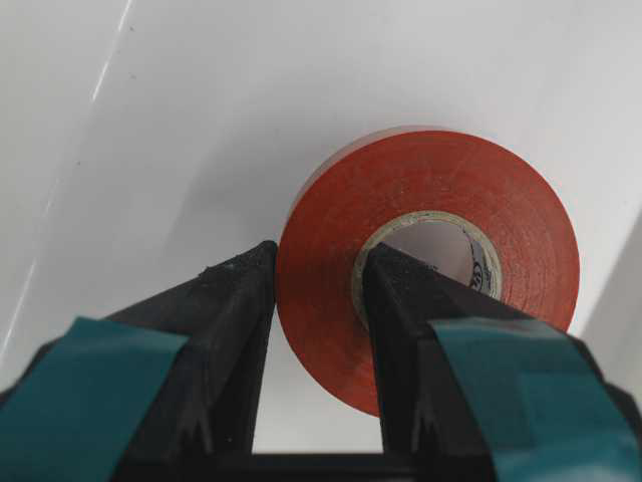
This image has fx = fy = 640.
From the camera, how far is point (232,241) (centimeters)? approx. 18.6 cm
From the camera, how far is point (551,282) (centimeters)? approx. 14.4 cm
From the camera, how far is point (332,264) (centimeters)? approx. 14.6 cm
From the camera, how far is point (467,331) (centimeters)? approx. 8.9 cm
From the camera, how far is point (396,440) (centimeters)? approx. 11.1 cm
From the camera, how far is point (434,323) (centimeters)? approx. 9.7 cm
